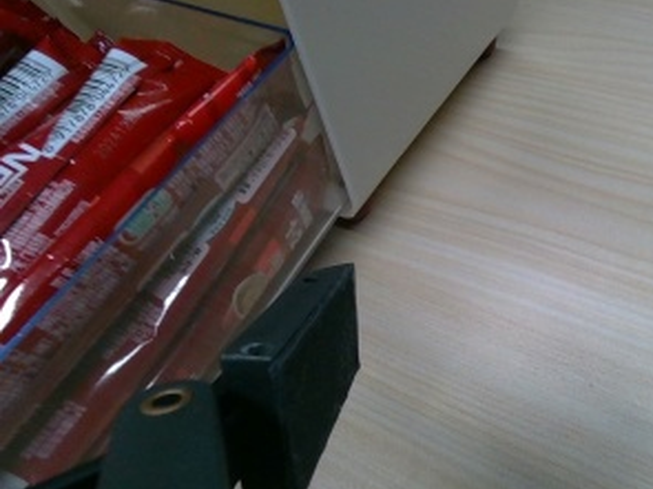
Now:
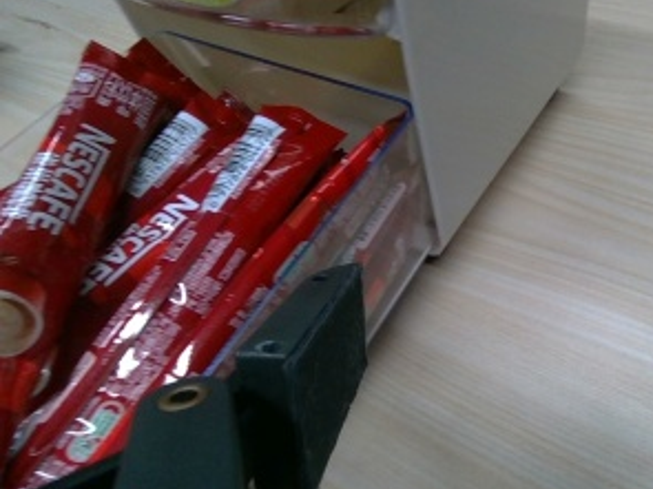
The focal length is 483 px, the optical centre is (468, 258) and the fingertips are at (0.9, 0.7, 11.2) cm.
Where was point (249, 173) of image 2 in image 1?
[96, 113]
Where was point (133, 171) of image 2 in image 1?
out of view
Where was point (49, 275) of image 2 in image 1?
out of view
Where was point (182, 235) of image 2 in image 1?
[10, 186]
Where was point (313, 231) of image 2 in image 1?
[166, 176]
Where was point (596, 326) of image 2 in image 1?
[526, 289]
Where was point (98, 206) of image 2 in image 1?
out of view
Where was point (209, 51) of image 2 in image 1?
out of view
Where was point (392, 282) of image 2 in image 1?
[295, 245]
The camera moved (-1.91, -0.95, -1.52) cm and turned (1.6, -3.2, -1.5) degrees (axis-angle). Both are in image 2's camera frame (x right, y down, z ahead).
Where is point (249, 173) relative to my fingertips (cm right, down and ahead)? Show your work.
In image 1: (96, 113)
Lens distortion: small
Corrected for the turn = (96, 113) rotated by (-1.6, 3.2, 1.5) degrees = (143, 124)
Disparity in x = 143 − 249 = -106 px
Pixels from centre = 143 − 468 = -325 px
Depth = (focal length × move right − pixels from centre × move ahead) / disparity = (483 × (-1.91) − (-325) × (-1.52)) / (-106) = (-922.53 − 494) / (-106) = -1416.53 / (-106) = 13.4 cm
Right of the camera = (x − centre x) × depth / focal length = (249 − 468) × 13.4 / 483 = -6.1 cm
Down from the camera = (y − centre y) × depth / focal length = (173 − 258) × 13.4 / 483 = -2.4 cm
Offset = (right, down, depth) − fingertips = (-6.1, -2.4, 13.4) − (0.9, 0.7, 11.2) = (-7.0, -3.1, 2.2) cm
Would the fingertips close on that exact spot? no
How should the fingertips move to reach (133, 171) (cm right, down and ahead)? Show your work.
In image 1: out of view, so can't triangulate
Depth by eye ≈ 14.9 cm
Right of the camera = (x − centre x) × depth / focal length = (133 − 468) × 14.9 / 483 = -10.3 cm
Down from the camera = (y − centre y) × depth / focal length = (171 − 258) × 14.9 / 483 = -2.7 cm
Offset = (right, down, depth) − fingertips = (-10.3, -2.7, 14.9) − (0.9, 0.7, 11.2) = (-11.2, -3.4, 3.7) cm
Would the fingertips close on that exact spot? no
